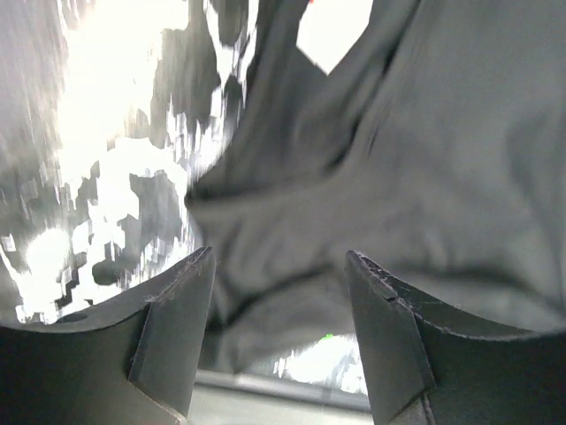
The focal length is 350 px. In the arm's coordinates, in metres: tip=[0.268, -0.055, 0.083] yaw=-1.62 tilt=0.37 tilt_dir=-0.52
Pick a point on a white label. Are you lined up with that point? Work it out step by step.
White label: pixel (332, 24)
Going straight down, the gripper lands at: (260, 183)
Offset right in the picture ≈ 0.039 m
Offset up in the picture ≈ 0.087 m
Picture right, in the arm's axes = (cos(yaw), sin(yaw)) = (cos(-1.62), sin(-1.62)) = (-0.049, -0.999)
Picture up, in the arm's axes = (-sin(yaw), cos(yaw)) = (0.999, -0.049)
Move = offset right × picture right + offset up × picture up = 0.039 × (-0.049, -0.999) + 0.087 × (0.999, -0.049) = (0.085, -0.043) m
Target = tip + move = (0.268, -0.055) + (0.085, -0.043) = (0.353, -0.098) m
Distance to move = √(0.085² + (-0.043)²) = 0.095 m
Lined up (within 0.02 m)? 0.095 ≥ 0.02, so no
